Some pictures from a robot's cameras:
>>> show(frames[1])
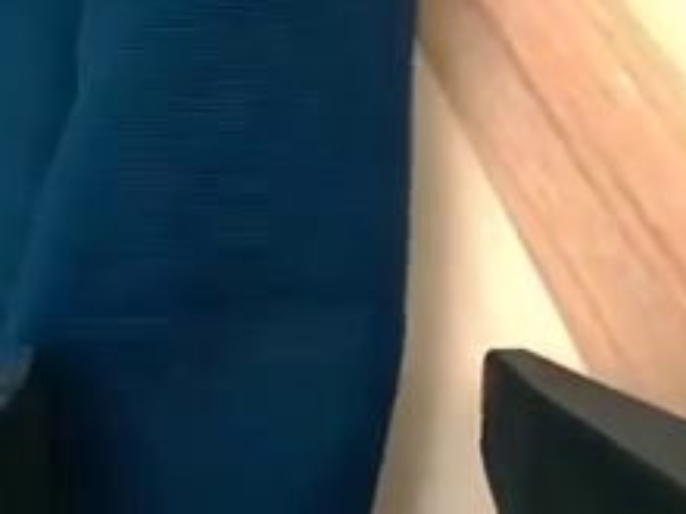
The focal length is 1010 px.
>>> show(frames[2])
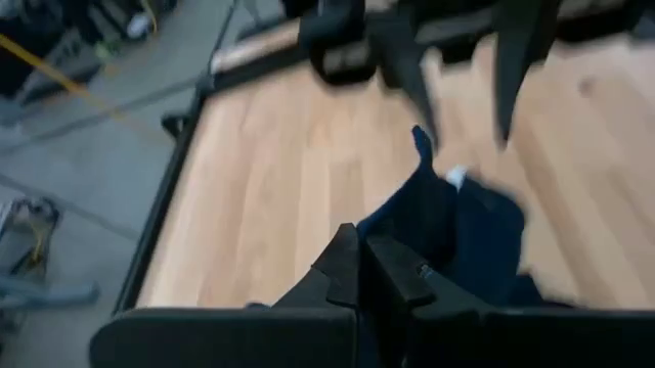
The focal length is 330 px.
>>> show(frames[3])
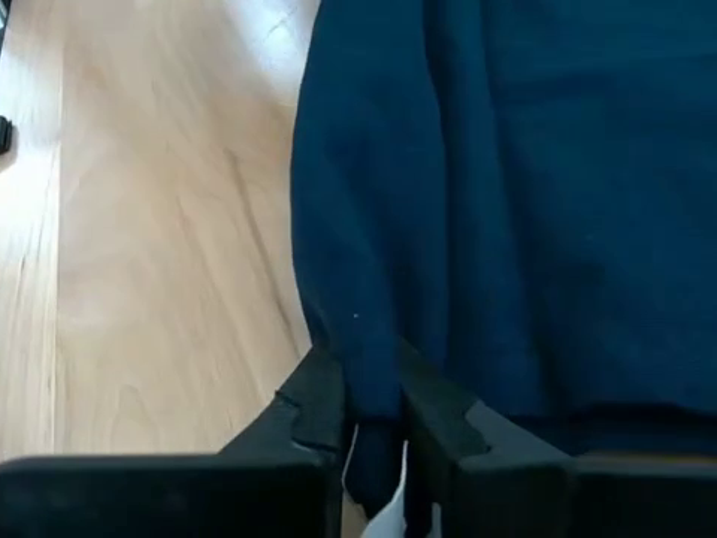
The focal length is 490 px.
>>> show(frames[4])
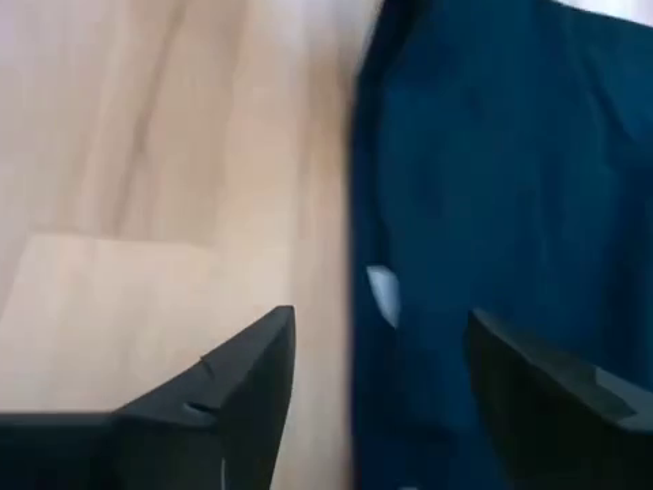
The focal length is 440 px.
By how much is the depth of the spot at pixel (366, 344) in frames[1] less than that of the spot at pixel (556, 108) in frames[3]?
36 mm

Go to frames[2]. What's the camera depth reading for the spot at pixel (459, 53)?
about 203 mm

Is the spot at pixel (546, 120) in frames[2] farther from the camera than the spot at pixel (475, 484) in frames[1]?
yes

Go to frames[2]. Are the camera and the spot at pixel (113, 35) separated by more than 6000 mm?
no

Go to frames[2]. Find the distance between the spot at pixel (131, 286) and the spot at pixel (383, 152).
about 432 mm

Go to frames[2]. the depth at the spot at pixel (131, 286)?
about 503 mm

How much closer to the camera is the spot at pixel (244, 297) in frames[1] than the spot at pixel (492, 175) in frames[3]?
22 mm

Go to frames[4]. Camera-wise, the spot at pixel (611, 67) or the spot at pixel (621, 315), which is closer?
the spot at pixel (621, 315)

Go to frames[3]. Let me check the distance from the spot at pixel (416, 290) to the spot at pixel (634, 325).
about 53 mm

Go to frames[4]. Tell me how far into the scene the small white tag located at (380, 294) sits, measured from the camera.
about 128 mm

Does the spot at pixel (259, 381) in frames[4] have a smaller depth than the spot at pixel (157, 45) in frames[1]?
yes

